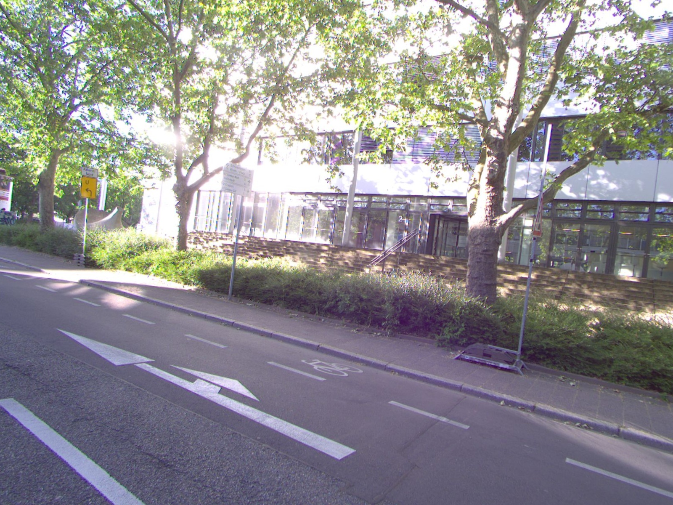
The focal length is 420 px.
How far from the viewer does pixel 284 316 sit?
9.99 m

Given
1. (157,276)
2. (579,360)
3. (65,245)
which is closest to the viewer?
(579,360)

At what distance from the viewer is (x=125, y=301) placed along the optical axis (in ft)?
33.2

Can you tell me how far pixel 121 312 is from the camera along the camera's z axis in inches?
338

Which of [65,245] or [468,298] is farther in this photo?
[65,245]

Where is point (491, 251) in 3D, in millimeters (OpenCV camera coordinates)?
(3198, -27, 8421)

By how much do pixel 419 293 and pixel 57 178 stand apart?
925 inches

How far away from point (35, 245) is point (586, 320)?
837 inches

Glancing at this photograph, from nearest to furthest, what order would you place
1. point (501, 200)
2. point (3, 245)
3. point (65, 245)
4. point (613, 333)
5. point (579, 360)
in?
point (579, 360)
point (613, 333)
point (501, 200)
point (65, 245)
point (3, 245)

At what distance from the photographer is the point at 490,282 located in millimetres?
8465

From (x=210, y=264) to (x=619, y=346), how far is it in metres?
10.7

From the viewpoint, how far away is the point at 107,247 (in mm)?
15360

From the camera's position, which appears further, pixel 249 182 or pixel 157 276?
pixel 157 276

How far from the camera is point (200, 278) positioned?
1251cm

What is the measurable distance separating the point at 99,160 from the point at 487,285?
67.6 feet

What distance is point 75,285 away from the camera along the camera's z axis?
11781 millimetres

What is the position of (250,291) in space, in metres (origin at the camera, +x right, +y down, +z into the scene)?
(-2.34, 1.01, 11.39)

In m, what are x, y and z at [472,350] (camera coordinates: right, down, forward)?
(2.42, 1.66, 7.21)

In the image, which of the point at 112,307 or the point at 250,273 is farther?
the point at 250,273

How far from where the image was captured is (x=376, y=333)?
8.98 m

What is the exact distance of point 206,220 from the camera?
3273 cm

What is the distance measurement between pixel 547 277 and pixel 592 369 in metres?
8.31

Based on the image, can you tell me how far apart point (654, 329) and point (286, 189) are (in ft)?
76.0
